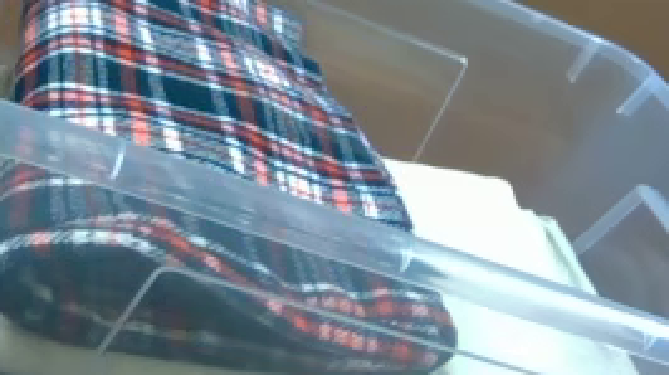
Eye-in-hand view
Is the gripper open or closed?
Can't tell; no gripper is visible.
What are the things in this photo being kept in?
They are in a clear plastic bin.
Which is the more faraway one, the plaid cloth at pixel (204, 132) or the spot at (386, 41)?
The spot at (386, 41).
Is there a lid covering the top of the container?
No, it's open.
